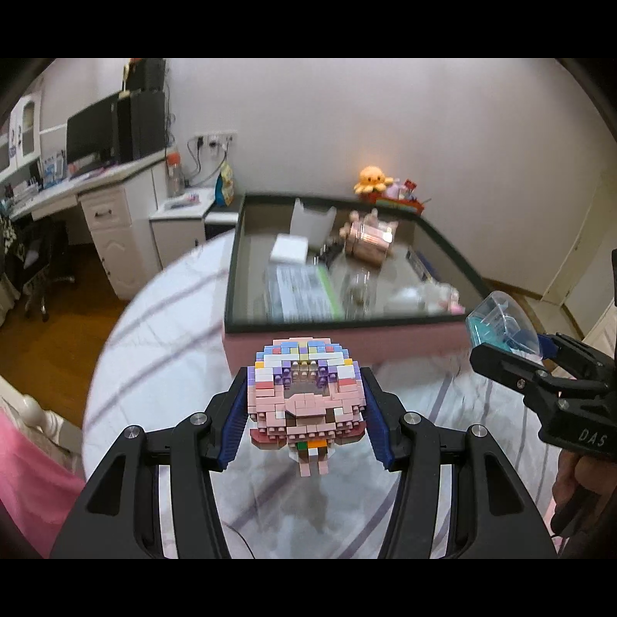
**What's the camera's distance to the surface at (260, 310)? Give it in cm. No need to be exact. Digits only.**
22

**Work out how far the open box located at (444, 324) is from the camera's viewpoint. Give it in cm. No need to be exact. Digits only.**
17

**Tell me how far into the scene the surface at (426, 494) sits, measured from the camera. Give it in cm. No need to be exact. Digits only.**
4

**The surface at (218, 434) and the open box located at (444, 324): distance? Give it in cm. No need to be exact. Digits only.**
18

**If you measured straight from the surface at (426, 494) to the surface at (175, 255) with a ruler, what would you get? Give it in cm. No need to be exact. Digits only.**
131

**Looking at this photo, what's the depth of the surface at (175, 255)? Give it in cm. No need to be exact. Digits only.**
109

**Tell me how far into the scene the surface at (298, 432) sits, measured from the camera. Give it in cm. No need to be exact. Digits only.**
8

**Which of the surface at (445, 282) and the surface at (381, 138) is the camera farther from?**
surface at (381, 138)

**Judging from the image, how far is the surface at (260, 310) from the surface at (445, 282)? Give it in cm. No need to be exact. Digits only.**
25

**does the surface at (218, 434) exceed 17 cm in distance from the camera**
No.

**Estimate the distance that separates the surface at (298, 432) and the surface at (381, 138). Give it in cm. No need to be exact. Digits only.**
142

